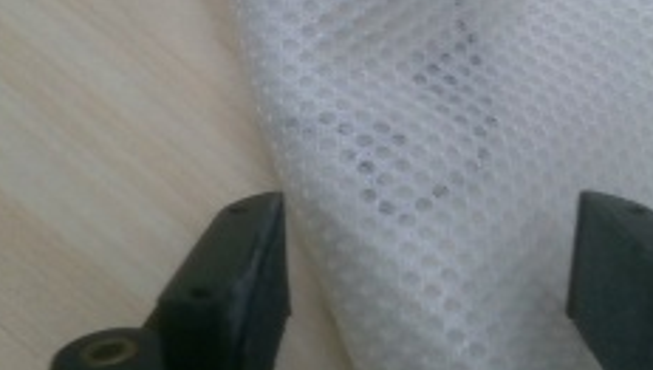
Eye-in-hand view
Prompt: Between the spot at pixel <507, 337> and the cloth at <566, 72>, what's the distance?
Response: Around 5.4 cm, point to point.

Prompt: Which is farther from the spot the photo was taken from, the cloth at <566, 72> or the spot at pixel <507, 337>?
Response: The cloth at <566, 72> is the farther one.

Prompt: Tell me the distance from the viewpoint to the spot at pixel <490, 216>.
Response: Looks like 10.6 cm.

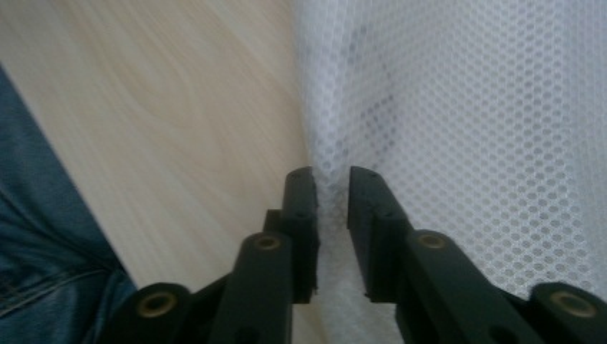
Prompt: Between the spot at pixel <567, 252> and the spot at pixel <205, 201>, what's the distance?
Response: Around 13.7 cm, point to point.

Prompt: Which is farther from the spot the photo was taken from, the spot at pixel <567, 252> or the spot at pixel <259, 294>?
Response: The spot at pixel <567, 252> is the farther one.

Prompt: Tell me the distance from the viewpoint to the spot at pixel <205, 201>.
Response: Looks like 14.5 cm.

